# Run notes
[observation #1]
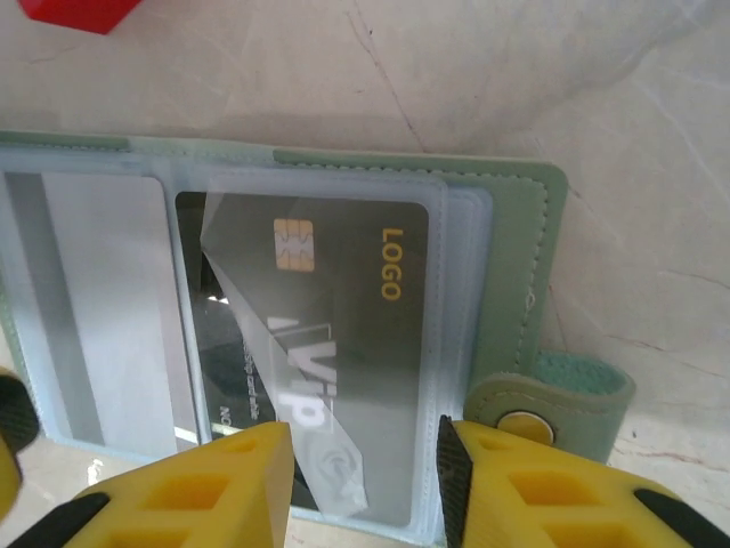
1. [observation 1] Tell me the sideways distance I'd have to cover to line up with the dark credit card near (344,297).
left 0.2 in
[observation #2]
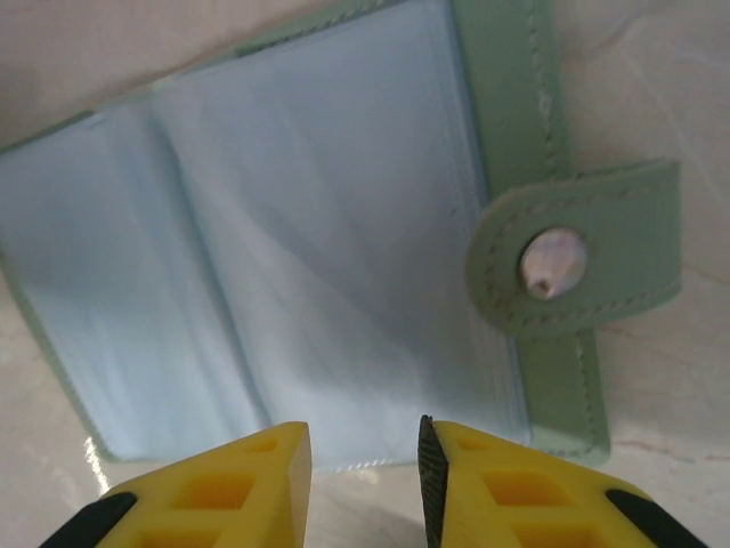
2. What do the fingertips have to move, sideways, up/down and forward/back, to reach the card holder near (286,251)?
left 0.7 in / up 1.3 in / forward 0.9 in
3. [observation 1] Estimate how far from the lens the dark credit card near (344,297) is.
about 3.8 in
